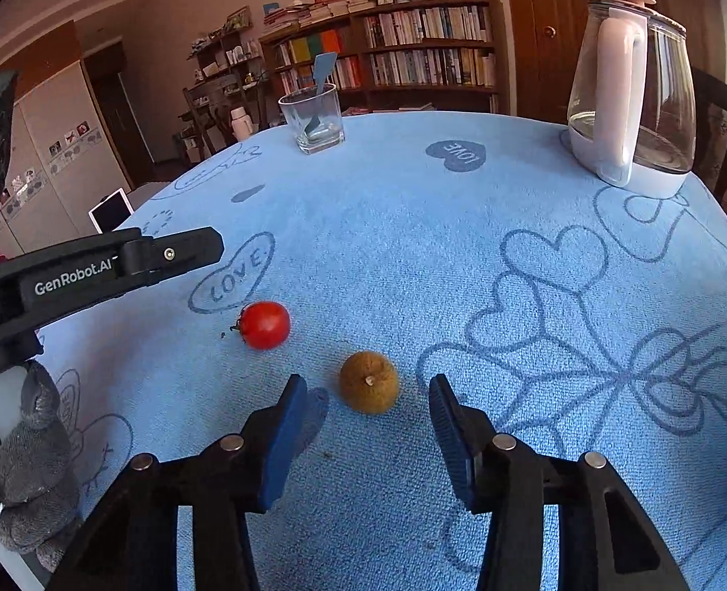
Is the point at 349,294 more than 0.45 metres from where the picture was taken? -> Nope
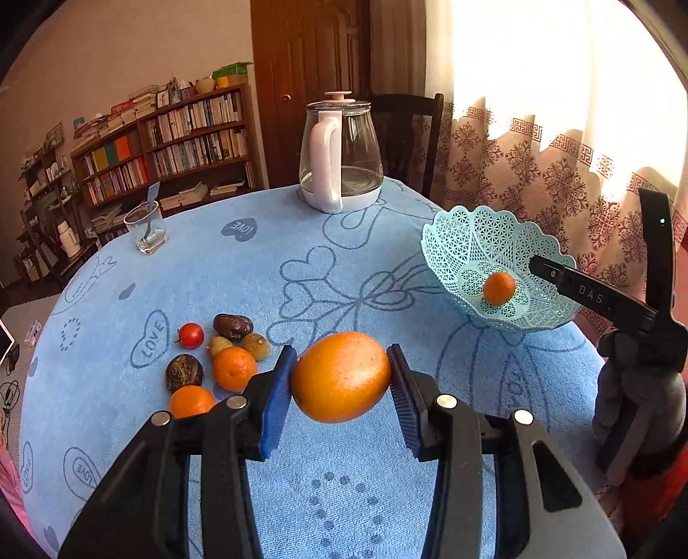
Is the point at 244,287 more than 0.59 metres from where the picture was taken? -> Nope
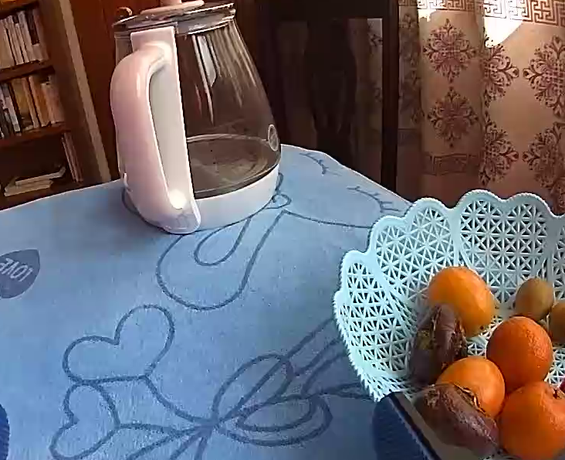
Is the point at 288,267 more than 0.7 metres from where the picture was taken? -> Nope
